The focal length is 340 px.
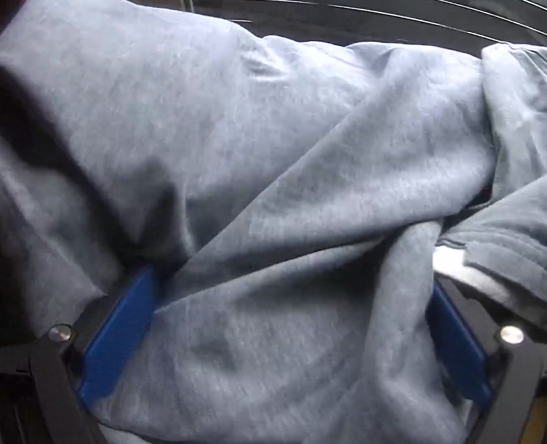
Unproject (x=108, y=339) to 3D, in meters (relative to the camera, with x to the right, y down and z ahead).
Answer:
(-0.041, 0.031, 0.074)

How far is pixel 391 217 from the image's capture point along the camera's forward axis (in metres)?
0.091

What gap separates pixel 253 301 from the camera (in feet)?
0.298

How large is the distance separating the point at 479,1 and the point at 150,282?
52.2 cm

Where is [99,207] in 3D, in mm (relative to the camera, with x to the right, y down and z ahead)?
(-52, -3, 92)

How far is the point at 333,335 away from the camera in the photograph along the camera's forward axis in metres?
0.091

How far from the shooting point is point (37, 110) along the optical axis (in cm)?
7.9

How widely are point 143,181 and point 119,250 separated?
0.025 meters

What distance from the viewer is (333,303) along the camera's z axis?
0.309 ft

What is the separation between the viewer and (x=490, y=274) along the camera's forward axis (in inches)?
3.37

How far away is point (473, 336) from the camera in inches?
2.67

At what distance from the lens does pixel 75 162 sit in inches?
3.30

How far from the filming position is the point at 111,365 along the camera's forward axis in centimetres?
7.4

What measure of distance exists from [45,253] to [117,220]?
2.5 centimetres

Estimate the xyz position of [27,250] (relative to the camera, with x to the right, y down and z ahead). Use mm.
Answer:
(-72, 11, 80)

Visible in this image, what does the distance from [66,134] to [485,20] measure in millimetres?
535

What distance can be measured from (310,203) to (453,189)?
47mm
